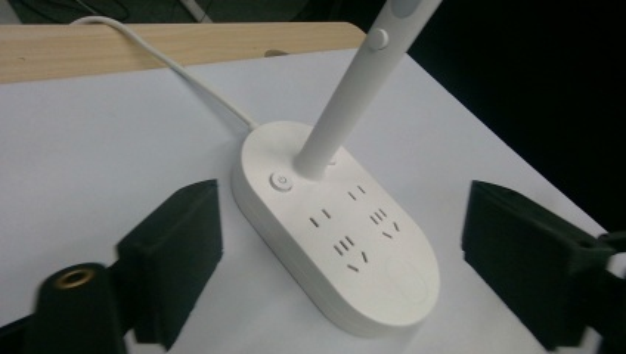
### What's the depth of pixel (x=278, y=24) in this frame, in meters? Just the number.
0.468

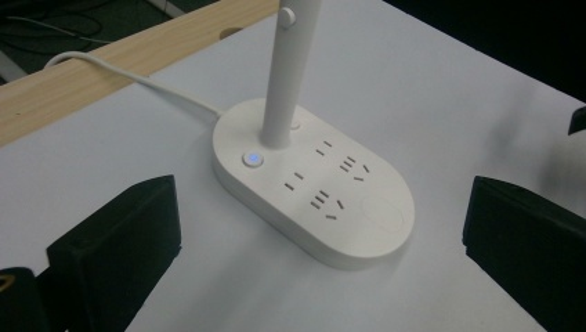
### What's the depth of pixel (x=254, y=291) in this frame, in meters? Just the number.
0.211

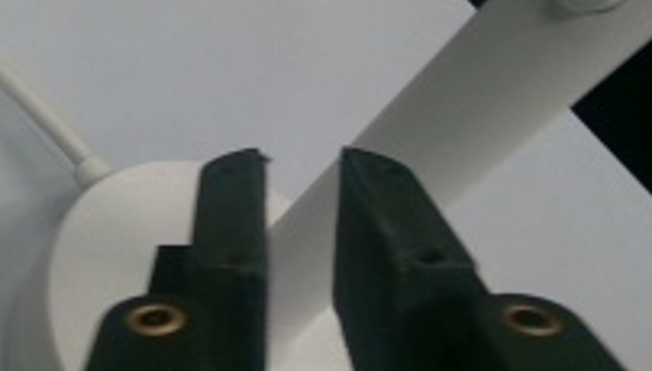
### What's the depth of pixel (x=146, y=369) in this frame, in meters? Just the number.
0.062

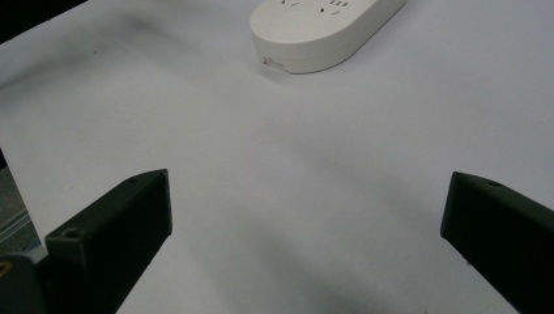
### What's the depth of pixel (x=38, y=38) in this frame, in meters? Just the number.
0.431

